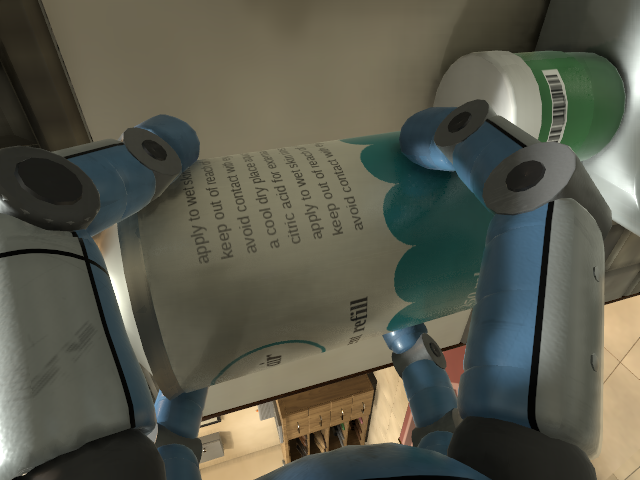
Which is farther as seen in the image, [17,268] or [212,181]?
[212,181]

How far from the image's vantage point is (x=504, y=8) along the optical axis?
232 mm

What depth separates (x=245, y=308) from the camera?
0.288 feet

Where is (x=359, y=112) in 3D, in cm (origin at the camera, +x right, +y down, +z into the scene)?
(2.5, -7.9, 24.2)

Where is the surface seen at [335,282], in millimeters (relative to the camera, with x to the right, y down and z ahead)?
(4, 10, 93)

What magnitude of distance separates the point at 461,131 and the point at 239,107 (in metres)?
0.162

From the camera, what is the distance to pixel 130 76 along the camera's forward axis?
19.3 centimetres

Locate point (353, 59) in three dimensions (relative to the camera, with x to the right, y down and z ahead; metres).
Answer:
(0.019, -0.103, 0.222)

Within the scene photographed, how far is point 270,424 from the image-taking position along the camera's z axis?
3.809m

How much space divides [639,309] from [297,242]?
1.352 metres

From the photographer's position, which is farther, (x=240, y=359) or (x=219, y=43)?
(x=219, y=43)

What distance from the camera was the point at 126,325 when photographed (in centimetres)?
8.8

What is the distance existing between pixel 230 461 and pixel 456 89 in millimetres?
4512

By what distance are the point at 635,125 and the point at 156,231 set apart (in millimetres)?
238

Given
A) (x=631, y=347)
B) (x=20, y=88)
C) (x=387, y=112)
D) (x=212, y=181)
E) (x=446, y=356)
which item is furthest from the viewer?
(x=446, y=356)

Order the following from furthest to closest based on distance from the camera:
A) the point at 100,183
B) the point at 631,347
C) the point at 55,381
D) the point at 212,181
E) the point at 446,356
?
the point at 446,356 > the point at 631,347 > the point at 212,181 > the point at 100,183 > the point at 55,381

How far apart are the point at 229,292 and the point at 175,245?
1.5cm

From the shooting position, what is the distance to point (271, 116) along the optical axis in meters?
0.227

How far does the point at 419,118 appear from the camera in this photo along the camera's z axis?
9.9 centimetres

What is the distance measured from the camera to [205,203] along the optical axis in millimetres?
89

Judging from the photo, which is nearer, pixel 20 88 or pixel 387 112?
pixel 20 88

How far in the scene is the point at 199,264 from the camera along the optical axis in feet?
0.276

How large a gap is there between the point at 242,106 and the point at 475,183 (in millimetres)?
173
